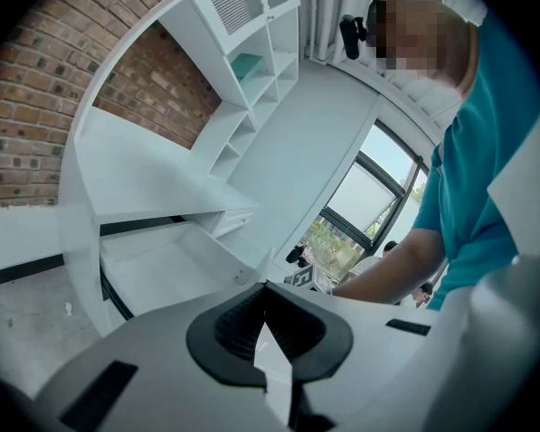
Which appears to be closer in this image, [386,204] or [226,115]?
[226,115]

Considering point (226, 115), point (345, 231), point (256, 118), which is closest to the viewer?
point (226, 115)

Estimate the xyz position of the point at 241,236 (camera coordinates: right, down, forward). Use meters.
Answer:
(-0.296, 0.216, 1.416)

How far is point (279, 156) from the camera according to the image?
4.264 feet

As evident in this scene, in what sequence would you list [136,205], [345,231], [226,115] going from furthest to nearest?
[345,231]
[226,115]
[136,205]

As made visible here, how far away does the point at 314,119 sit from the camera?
4.039 ft

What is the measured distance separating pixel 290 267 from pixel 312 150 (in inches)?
48.16

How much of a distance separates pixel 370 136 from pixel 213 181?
2014 millimetres

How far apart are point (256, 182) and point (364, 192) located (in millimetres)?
1408

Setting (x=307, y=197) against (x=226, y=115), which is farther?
(x=307, y=197)

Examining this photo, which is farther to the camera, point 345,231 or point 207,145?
point 345,231

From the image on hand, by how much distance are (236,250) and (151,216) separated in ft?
4.347

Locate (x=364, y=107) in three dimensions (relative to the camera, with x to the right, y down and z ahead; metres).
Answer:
(1.102, -1.249, 1.155)

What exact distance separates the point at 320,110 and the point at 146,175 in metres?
1.637

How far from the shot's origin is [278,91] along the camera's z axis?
83.6 centimetres

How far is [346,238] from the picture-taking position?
1.648 metres

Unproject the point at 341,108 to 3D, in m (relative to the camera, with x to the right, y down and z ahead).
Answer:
(0.792, -1.171, 1.189)

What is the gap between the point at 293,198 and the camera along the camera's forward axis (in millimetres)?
1329

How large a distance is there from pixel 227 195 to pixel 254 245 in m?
0.861

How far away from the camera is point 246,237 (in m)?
1.412

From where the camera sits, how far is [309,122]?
4.064ft

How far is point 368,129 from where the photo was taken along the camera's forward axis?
46.52 inches

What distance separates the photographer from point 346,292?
0.895 ft
